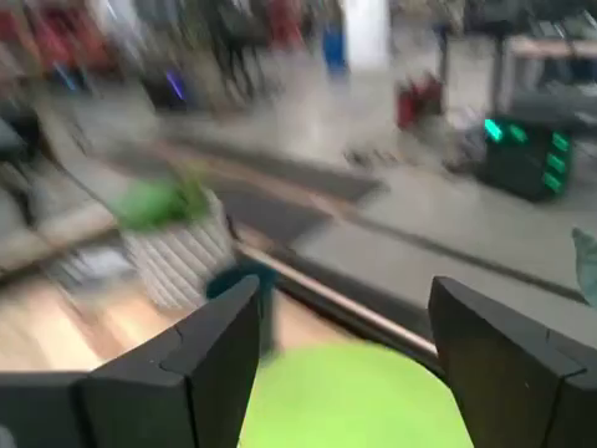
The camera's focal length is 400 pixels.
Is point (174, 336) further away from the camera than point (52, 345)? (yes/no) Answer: no
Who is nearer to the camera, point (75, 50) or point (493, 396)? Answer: That would be point (493, 396).
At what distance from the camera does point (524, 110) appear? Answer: The depth is 222.7 centimeters.
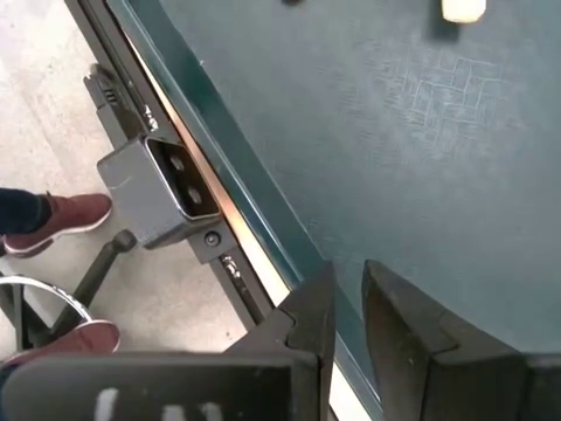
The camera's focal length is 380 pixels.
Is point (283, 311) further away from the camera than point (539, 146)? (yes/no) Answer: no
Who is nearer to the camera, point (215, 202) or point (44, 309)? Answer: That would be point (215, 202).
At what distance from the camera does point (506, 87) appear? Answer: The depth is 18.8 centimeters.
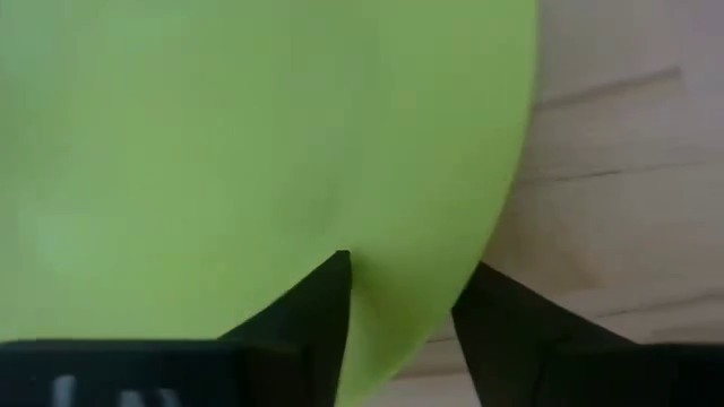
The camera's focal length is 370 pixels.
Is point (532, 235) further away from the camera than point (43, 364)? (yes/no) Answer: yes
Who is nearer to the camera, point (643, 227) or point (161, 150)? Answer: That would be point (643, 227).
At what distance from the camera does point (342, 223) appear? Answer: The depth is 11.2 centimeters.
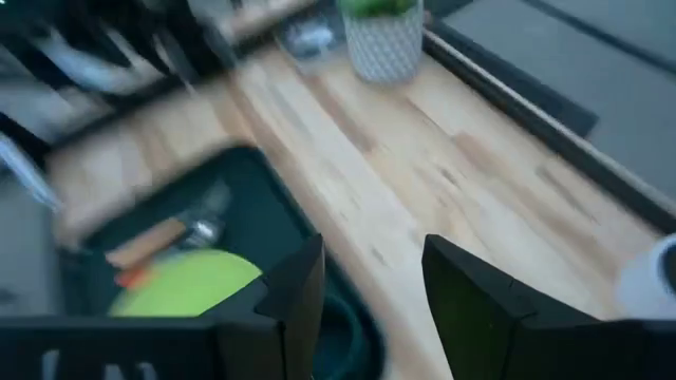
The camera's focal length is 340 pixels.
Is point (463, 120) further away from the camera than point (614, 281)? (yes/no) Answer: yes
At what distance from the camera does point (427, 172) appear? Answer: The depth is 51.6 centimeters.
